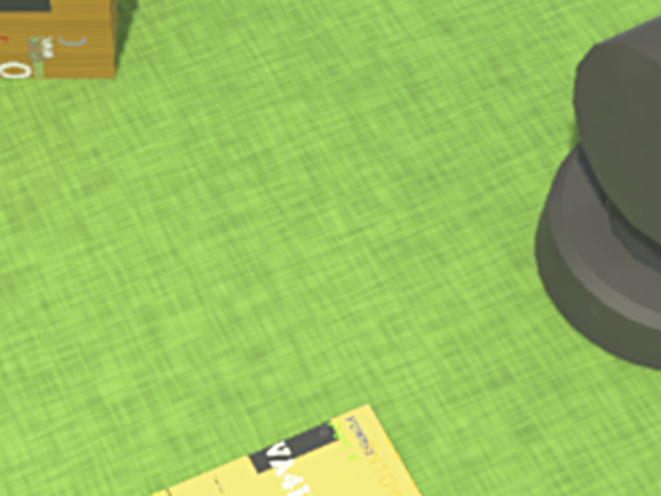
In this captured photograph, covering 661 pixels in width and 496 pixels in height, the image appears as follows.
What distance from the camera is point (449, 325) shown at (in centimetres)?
56.7

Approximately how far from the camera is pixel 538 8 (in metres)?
0.648

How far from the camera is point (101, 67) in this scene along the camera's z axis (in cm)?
60.5

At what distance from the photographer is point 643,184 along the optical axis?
1.631ft
